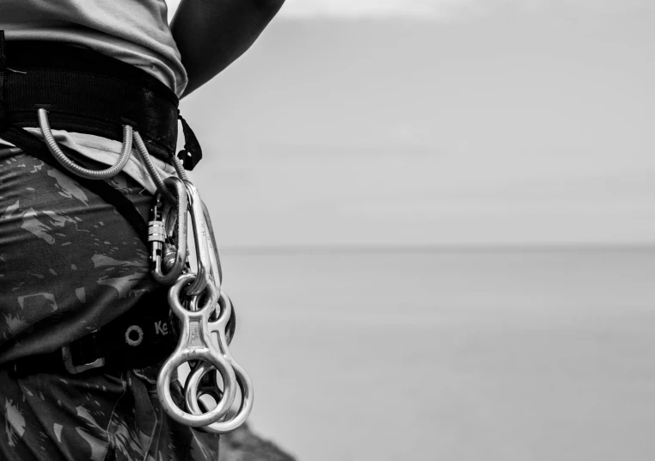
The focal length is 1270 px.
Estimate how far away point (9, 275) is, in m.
1.095
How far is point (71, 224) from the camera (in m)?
1.104
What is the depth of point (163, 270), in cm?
115.0
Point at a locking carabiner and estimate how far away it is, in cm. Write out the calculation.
Position in the image: (168, 232)
Endpoints: (164, 284), (173, 176)
Size in pixels = sqrt((173 - 164)^2 + (284 - 176)^2) = 108 px
Actual size ≈ 9.8 cm
Distance from the camera = focal length * actual size / size in pixels = 1270 * 9.8 / 108 = 115.2 cm
